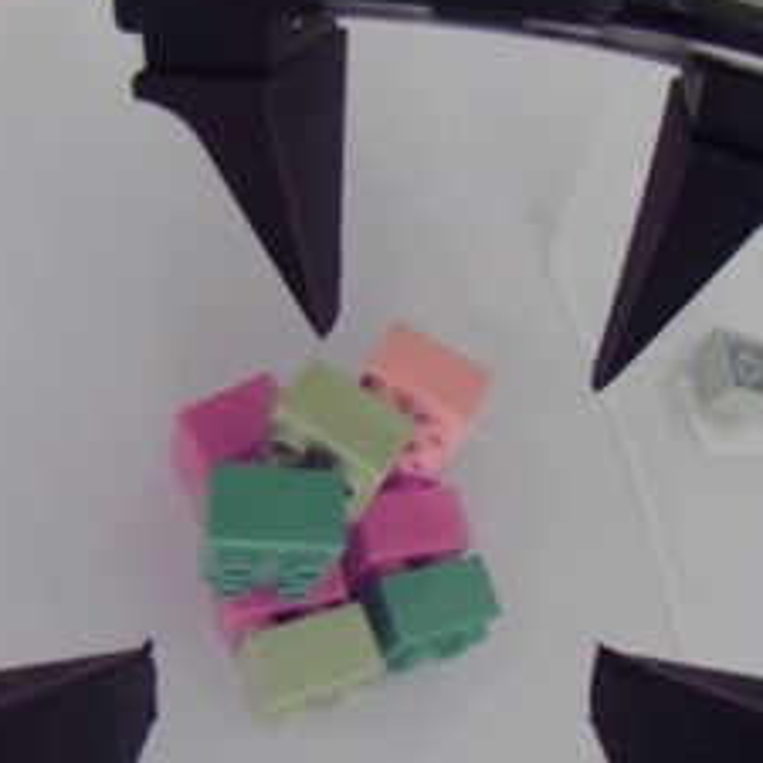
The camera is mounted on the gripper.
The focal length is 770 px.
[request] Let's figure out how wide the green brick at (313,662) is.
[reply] approximately 2.4cm
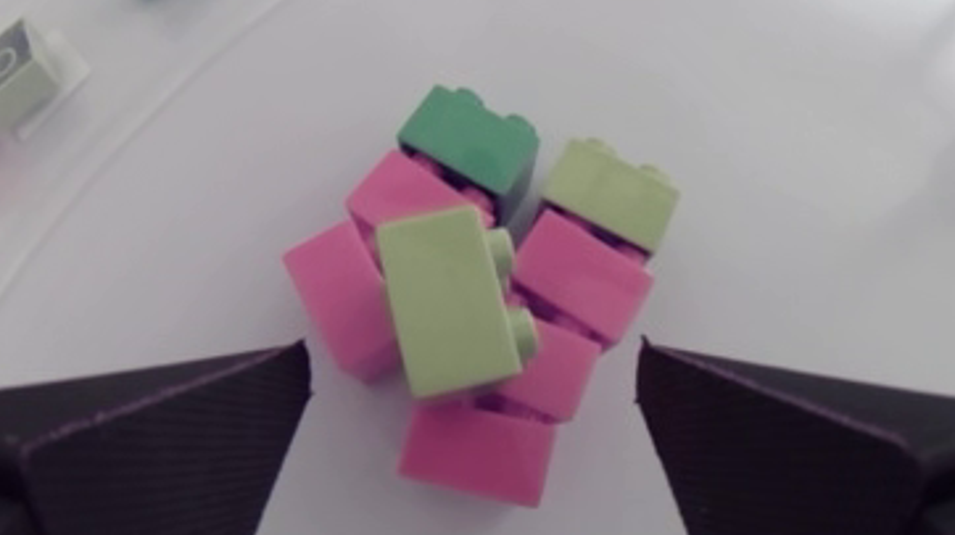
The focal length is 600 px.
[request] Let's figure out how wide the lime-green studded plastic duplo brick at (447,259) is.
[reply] approximately 2.0cm
